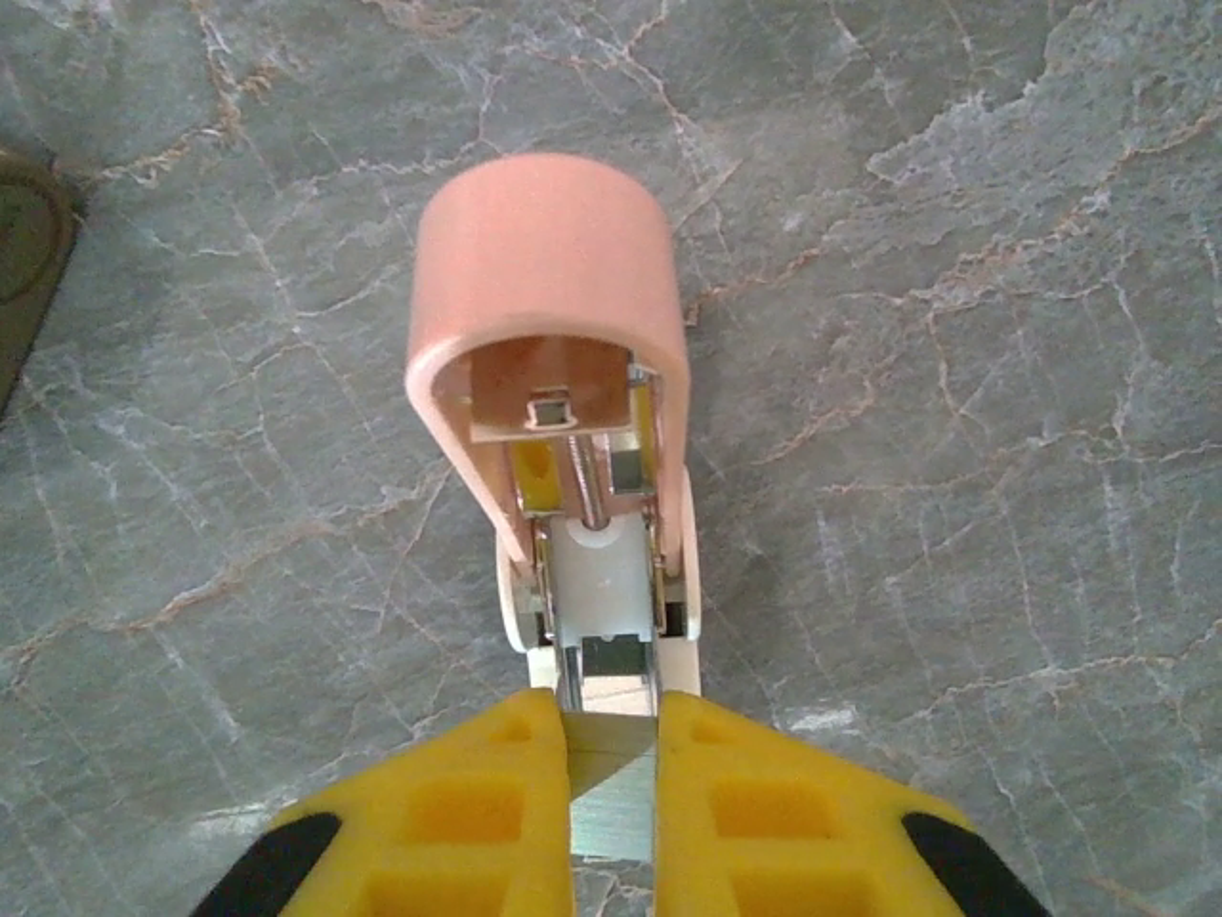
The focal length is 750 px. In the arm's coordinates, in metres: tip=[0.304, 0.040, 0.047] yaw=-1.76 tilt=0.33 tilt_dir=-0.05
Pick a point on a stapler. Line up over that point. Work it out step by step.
Stapler: at (554, 287)
Going straight down, the gripper lands at: (621, 733)
Offset right in the image ~ -0.003 m
Offset up in the image ~ 0.051 m
Image right, in the arm's axes = (cos(yaw), sin(yaw)) = (cos(-1.76), sin(-1.76)) = (-0.188, -0.982)
Image up, in the arm's axes = (-sin(yaw), cos(yaw)) = (0.982, -0.188)
Move = offset right * image right + offset up * image up = -0.003 * (-0.188, -0.982) + 0.051 * (0.982, -0.188) = (0.051, -0.007) m
Target = tip + move = (0.304, 0.040) + (0.051, -0.007) = (0.355, 0.033) m
Distance to move = sqrt(0.051**2 + (-0.007)**2) = 0.051 m
Lined up before the move (within 0.02 m)? 0.051 >= 0.02, so no
